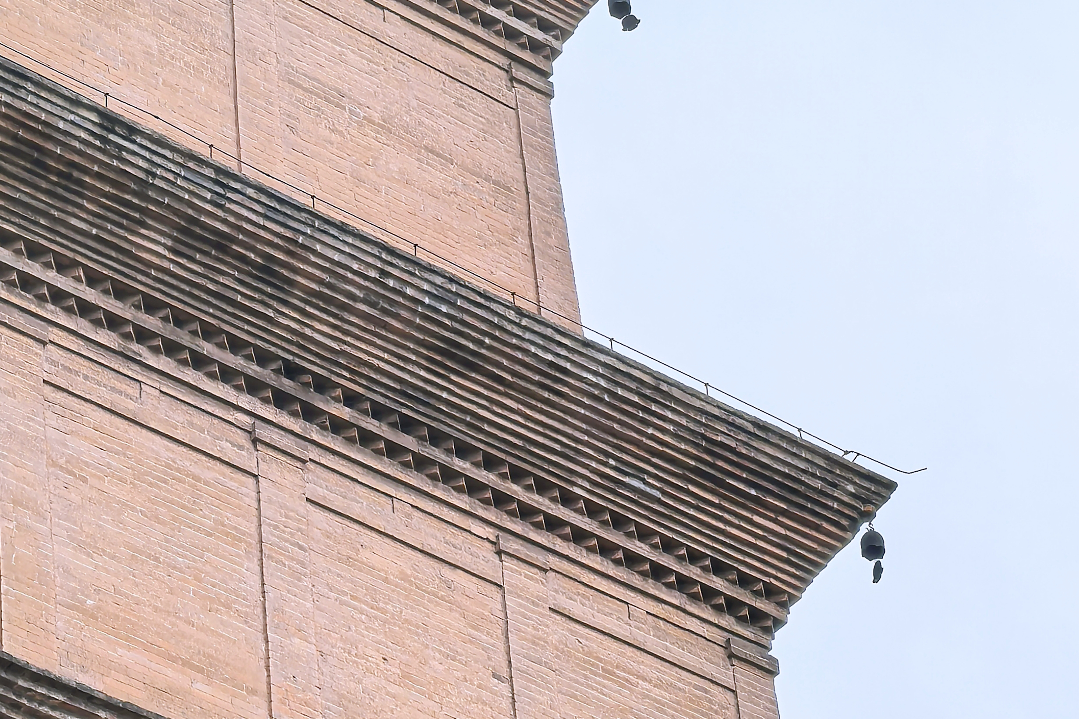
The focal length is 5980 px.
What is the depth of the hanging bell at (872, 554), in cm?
2837.2
